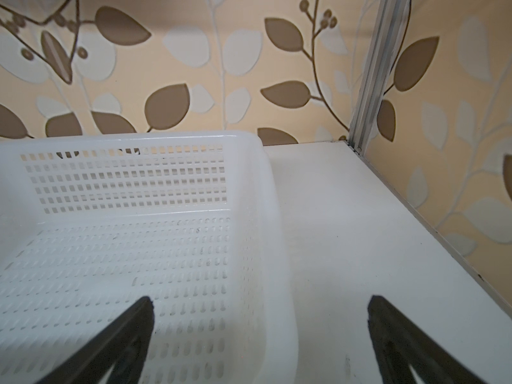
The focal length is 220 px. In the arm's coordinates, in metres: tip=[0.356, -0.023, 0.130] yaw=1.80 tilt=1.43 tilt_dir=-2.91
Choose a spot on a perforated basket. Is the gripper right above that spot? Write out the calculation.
Perforated basket: pixel (85, 224)
Going straight down, the gripper lands at: (258, 332)
Gap right in the picture ≈ -0.238 m
Gap up in the picture ≈ 0.168 m
Picture right, in the arm's axes = (cos(yaw), sin(yaw)) = (cos(1.80), sin(1.80)) = (-0.227, 0.974)
Picture up, in the arm's axes = (-sin(yaw), cos(yaw)) = (-0.974, -0.227)
Move = gap right × picture right + gap up × picture up = -0.238 × (-0.227, 0.974) + 0.168 × (-0.974, -0.227) = (-0.110, -0.270) m
Target = tip + move = (0.356, -0.023) + (-0.110, -0.270) = (0.246, -0.293) m
Distance to move = √((-0.110)² + (-0.270)²) = 0.292 m
Lined up (within 0.02 m)? 0.292 ≥ 0.02, so no
